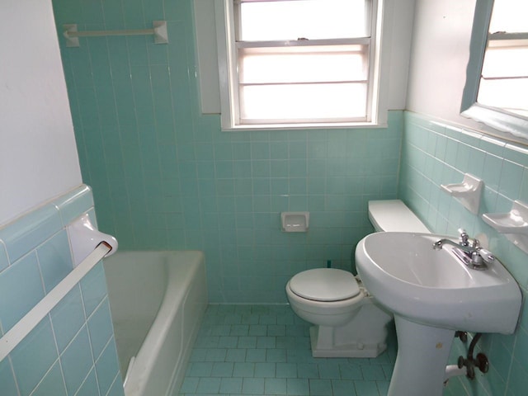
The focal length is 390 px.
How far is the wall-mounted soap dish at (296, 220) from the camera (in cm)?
244.1
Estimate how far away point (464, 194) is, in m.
1.382
